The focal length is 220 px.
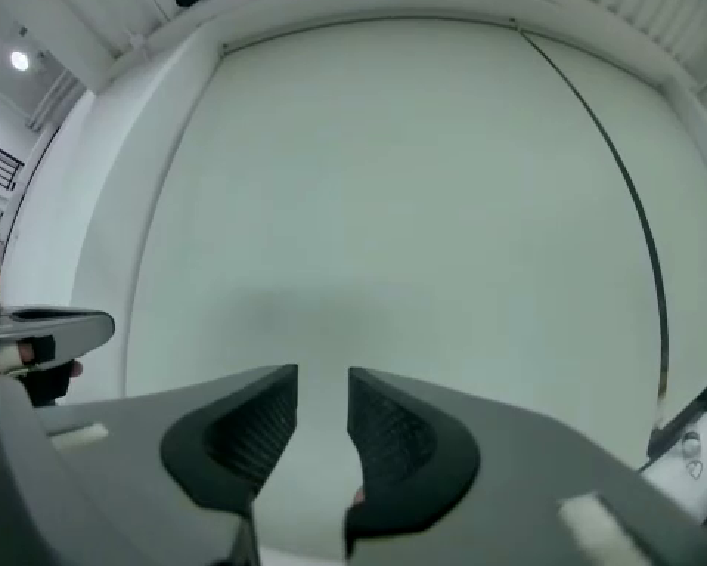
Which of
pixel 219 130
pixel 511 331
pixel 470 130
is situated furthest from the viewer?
pixel 219 130

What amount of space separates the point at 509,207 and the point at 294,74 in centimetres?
86.9

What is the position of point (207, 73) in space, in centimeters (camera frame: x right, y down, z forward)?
(-71.0, -105.3, 68.0)

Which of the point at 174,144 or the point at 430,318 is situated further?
the point at 174,144

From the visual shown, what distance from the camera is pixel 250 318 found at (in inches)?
18.44

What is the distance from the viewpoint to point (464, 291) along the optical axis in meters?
0.453

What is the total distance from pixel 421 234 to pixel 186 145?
34.36 inches

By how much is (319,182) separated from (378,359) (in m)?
0.432

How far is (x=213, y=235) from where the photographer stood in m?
0.510

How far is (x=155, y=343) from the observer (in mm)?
472

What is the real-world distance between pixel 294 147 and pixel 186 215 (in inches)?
15.11

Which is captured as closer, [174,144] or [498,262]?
[498,262]

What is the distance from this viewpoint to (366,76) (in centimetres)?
58.4

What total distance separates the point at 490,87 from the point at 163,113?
1.215 meters

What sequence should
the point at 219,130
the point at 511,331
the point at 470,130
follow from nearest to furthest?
the point at 511,331
the point at 470,130
the point at 219,130

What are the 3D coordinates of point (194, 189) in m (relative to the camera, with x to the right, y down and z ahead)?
(-0.493, -0.284, 0.546)

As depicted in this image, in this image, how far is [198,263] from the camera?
499 mm

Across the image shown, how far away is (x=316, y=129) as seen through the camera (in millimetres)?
548

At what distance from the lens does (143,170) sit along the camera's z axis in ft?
1.635

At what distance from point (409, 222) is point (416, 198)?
6.5cm

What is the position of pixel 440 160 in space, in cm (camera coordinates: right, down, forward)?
(23.0, -30.5, 50.6)

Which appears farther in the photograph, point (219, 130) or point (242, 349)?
point (219, 130)

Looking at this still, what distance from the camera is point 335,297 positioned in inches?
18.33
